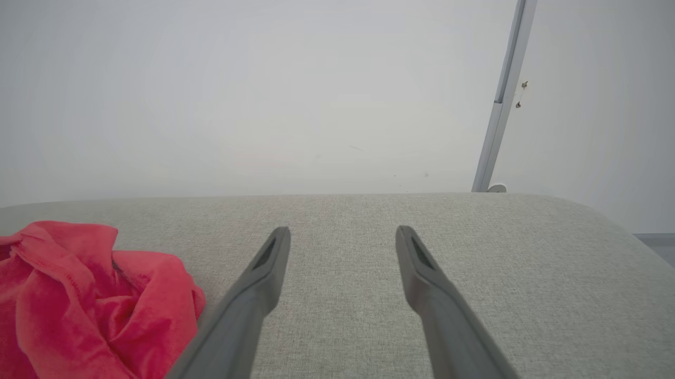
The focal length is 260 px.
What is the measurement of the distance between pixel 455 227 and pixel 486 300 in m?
0.105

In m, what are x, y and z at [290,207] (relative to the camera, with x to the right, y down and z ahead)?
(-0.064, 0.026, 0.367)

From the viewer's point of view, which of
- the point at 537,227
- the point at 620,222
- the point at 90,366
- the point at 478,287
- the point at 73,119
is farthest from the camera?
the point at 620,222

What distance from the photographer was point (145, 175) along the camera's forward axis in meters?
0.565

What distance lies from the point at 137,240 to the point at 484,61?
0.594 meters

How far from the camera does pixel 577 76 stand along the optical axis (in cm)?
49.3

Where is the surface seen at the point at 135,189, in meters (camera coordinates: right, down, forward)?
(-0.455, 0.002, 0.584)

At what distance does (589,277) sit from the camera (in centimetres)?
24.3

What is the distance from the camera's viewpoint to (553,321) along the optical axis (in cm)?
20.2

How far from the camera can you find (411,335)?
0.644 feet

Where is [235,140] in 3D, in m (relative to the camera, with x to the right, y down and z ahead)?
(-0.202, -0.096, 0.524)

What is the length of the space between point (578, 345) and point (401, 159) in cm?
40.2

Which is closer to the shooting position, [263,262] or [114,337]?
[263,262]

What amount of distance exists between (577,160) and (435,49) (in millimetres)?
449

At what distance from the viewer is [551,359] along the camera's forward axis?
178mm

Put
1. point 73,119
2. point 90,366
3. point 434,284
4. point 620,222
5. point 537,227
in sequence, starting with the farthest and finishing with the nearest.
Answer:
point 620,222, point 73,119, point 537,227, point 90,366, point 434,284

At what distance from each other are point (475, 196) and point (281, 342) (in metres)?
0.328

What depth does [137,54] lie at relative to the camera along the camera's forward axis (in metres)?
0.443

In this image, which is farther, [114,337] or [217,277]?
[217,277]

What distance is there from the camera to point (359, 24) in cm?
42.2

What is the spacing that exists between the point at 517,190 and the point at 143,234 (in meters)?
0.746

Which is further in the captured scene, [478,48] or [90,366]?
[478,48]

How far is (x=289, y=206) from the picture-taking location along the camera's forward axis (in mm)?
370
